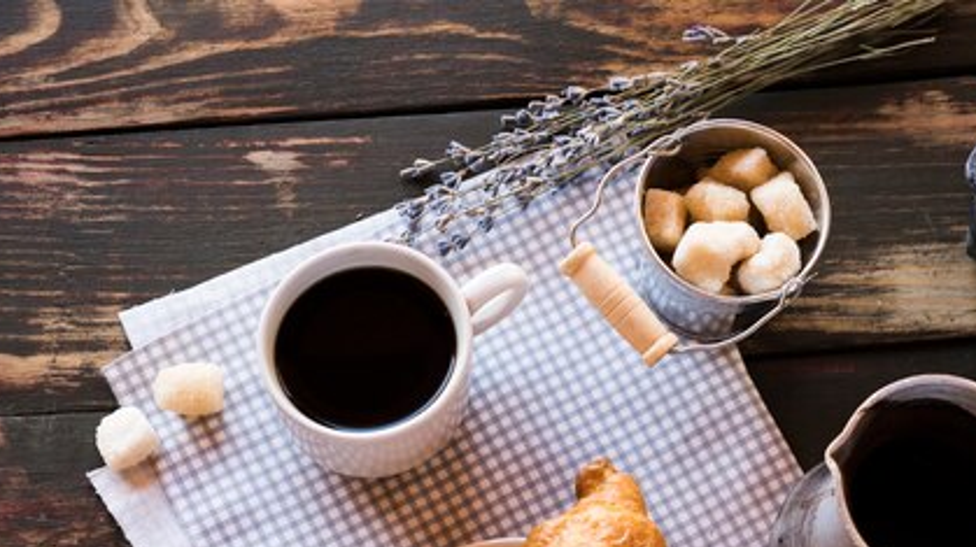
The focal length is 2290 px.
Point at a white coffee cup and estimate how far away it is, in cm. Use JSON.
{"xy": [443, 403], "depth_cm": 78.1}
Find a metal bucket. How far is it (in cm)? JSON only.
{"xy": [655, 278], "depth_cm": 82.3}
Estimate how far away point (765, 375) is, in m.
0.857
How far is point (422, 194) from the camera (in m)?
0.857
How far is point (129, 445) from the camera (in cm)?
81.7
